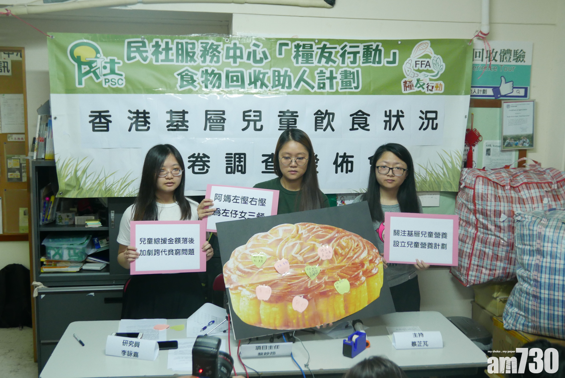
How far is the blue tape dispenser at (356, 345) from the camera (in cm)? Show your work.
Edge pixels: (342, 352), (366, 336)
True size: about 12.1 cm
Apparent size = sqrt((366 - 342)^2 + (352 - 336)^2) = 29 px
Focal length: about 600 px
Depth = focal length * true size / apparent size = 600 * 12.1 / 29 = 250.3 cm
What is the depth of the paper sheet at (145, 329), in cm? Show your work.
Edge pixels: (117, 331), (166, 331)
True size: about 22.0 cm
Apparent size = 166 - 117 = 49 px
Depth = focal length * true size / apparent size = 600 * 22.0 / 49 = 269.4 cm
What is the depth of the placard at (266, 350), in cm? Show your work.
Edge pixels: (239, 351), (291, 348)
True size: about 21.5 cm
Apparent size = sqrt((291 - 239)^2 + (351 - 348)^2) = 52 px
Depth = focal length * true size / apparent size = 600 * 21.5 / 52 = 248.1 cm
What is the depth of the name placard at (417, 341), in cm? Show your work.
Edge pixels: (392, 340), (442, 339)
True size: about 21.8 cm
Apparent size = sqrt((442 - 392)^2 + (340 - 339)^2) = 50 px
Depth = focal length * true size / apparent size = 600 * 21.8 / 50 = 261.6 cm
